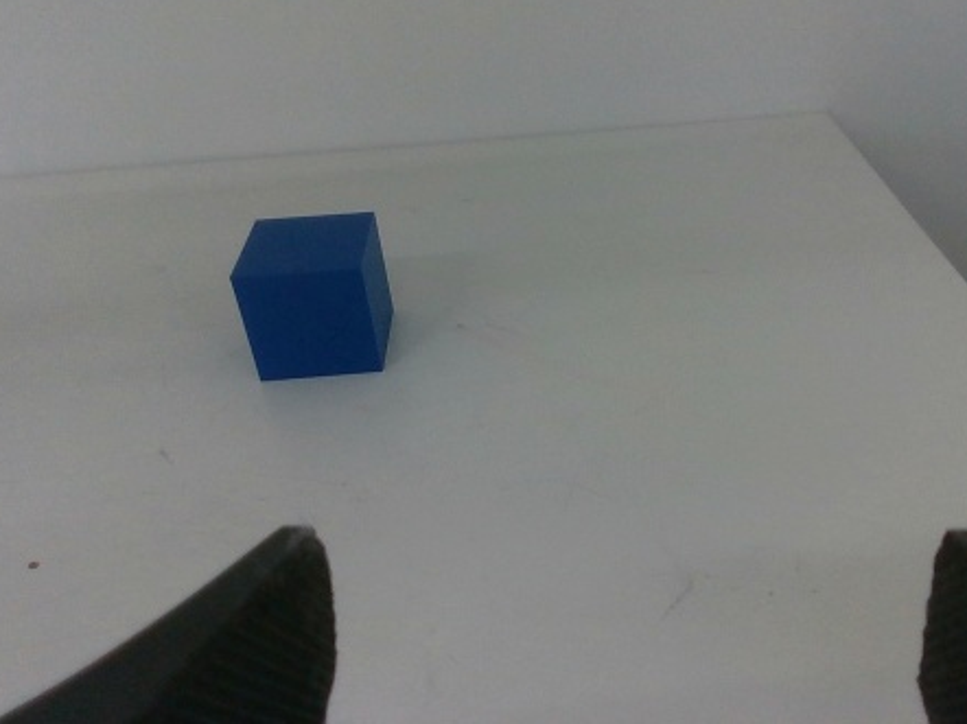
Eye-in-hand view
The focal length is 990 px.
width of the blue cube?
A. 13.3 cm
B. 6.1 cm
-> B. 6.1 cm
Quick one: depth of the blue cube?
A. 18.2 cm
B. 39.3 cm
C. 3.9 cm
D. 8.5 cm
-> B. 39.3 cm
